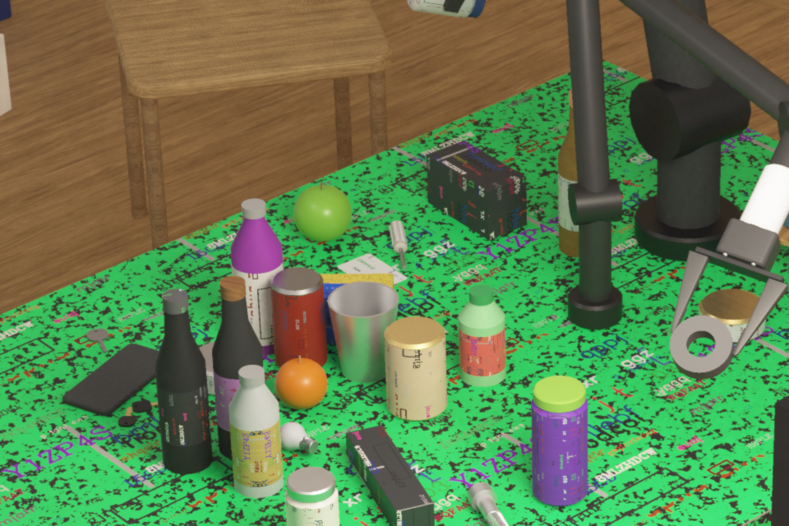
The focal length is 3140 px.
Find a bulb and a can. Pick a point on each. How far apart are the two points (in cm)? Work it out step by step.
Bulb: at (297, 438), depth ~ 376.8 cm
Can: at (298, 316), depth ~ 389.1 cm
Gap across the image ~ 14.5 cm
Depth gap = 389.1 - 376.8 = 12.3 cm
Total distance = sqrt(gap across the image**2 + depth gap**2) = sqrt(14.5**2 + 12.3**2) = 19.0 cm
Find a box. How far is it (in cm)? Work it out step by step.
Pixel: (477, 190)
Edges: (426, 160), (526, 219)
Size in pixels = sqrt((526 - 426)**2 + (219 - 160)**2) = 116 px
Real size ~ 16.0 cm
Distance from the camera = focal length * real size / size in pixels = 3140 * 16.0 / 116 = 433.1 cm
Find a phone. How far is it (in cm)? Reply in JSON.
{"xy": [114, 380], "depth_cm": 392.4}
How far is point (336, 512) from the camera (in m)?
3.557
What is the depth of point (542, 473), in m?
3.648
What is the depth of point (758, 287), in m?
4.086
